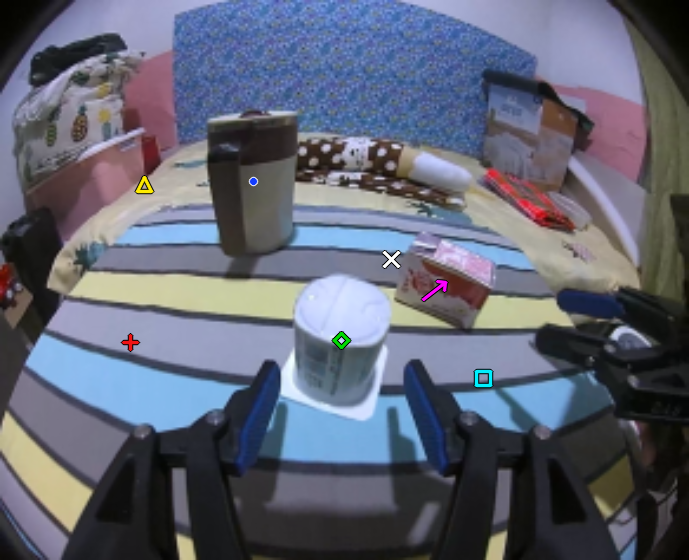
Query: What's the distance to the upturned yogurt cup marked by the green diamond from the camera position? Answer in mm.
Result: Around 112 millimeters
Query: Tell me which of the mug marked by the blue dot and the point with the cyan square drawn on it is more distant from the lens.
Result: The mug marked by the blue dot
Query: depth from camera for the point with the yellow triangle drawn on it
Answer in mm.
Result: Around 627 millimeters
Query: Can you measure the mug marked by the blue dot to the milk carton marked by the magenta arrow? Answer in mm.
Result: Around 173 millimeters
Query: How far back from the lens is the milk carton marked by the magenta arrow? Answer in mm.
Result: Around 187 millimeters
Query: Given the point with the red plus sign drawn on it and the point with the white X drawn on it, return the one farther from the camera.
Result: The point with the white X drawn on it
